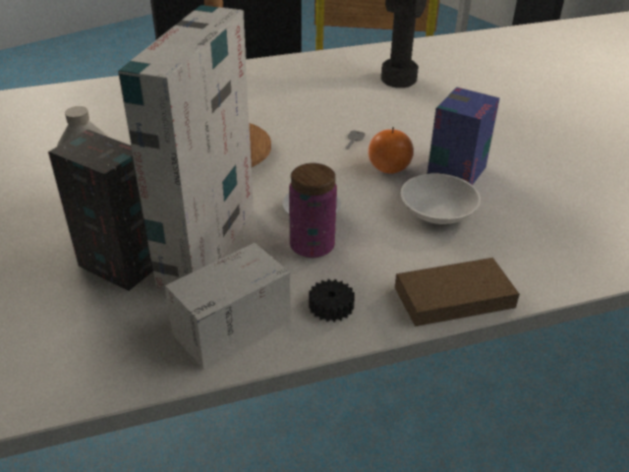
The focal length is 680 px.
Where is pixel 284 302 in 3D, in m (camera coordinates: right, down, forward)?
(-0.035, 0.077, 0.789)

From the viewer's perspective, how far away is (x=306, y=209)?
0.853 meters

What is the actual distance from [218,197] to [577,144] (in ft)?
2.103

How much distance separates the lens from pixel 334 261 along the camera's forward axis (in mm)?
904

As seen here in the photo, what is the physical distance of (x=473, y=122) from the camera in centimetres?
96.7

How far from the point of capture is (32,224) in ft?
3.142

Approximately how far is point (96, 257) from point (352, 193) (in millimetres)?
386

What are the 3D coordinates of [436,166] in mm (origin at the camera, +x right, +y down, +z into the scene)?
(185, -105, 1039)

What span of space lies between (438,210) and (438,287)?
0.189 m

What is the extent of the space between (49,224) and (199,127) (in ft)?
1.102

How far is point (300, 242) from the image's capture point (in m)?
0.889

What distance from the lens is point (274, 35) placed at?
8.890 feet

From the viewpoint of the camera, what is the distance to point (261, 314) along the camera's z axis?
30.39 inches

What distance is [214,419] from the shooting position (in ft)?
5.993

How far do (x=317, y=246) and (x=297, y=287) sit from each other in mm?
64

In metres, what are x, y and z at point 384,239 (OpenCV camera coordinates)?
(0.097, 0.005, 0.942)

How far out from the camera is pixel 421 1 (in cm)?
121.7

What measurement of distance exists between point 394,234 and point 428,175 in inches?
4.90
